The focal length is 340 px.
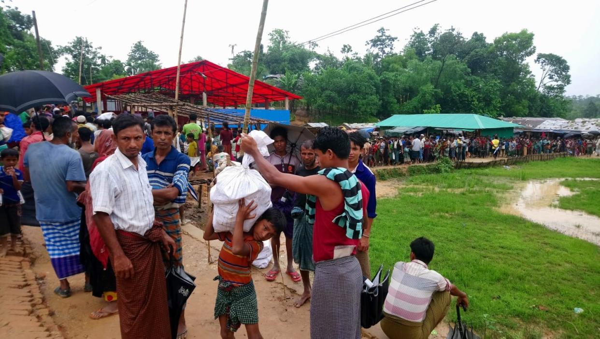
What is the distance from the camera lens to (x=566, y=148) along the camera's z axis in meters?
27.8

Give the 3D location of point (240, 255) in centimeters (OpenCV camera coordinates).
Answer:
(-40, 58, 228)

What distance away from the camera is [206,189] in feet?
31.4

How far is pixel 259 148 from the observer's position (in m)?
2.63

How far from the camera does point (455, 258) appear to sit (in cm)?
600

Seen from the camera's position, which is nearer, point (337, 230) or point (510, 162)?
point (337, 230)

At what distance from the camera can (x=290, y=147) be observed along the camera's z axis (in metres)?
4.07

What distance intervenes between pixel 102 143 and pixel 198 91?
61.0 feet

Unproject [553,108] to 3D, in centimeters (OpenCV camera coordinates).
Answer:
(3225, -781, 4278)

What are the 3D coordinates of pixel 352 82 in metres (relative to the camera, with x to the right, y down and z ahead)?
(5.00, -8.22, 31.77)

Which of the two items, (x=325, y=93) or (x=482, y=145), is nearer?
(x=482, y=145)

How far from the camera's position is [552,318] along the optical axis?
13.6ft

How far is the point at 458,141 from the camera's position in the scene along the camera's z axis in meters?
20.8

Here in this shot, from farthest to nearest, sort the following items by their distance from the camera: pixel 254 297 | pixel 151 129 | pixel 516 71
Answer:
1. pixel 516 71
2. pixel 151 129
3. pixel 254 297

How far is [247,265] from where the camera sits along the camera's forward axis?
238 centimetres

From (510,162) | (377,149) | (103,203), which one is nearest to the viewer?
(103,203)

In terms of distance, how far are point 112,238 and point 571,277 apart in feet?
21.9

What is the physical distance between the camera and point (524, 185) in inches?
594

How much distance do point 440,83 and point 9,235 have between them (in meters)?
40.4

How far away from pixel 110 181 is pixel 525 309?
193 inches

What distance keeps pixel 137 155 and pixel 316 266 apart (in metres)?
1.48

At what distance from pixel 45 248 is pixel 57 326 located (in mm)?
2421

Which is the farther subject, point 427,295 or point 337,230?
point 427,295
